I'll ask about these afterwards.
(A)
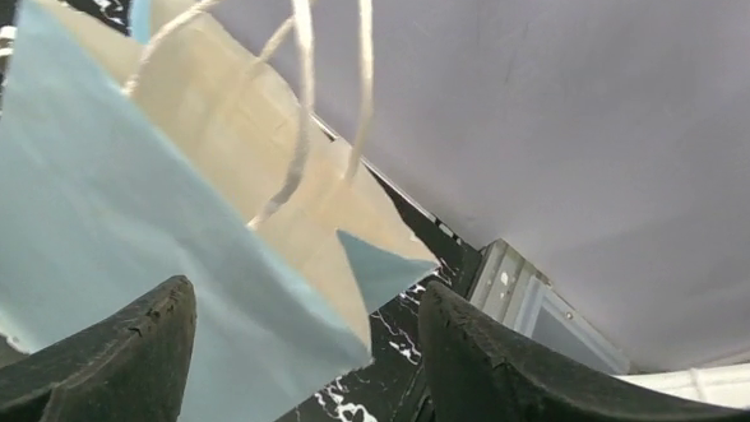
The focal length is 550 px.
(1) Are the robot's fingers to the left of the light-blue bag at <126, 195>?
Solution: no
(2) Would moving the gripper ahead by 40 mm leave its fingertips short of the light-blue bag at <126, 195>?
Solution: yes
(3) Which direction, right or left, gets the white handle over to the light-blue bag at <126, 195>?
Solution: left
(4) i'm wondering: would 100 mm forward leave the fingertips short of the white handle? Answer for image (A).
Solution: no
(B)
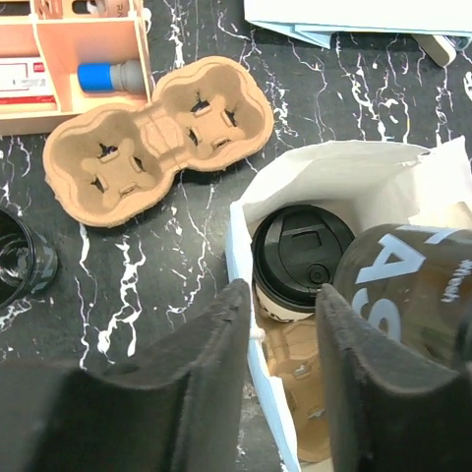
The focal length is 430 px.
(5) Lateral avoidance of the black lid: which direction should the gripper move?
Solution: left
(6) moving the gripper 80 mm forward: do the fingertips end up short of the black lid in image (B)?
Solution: yes
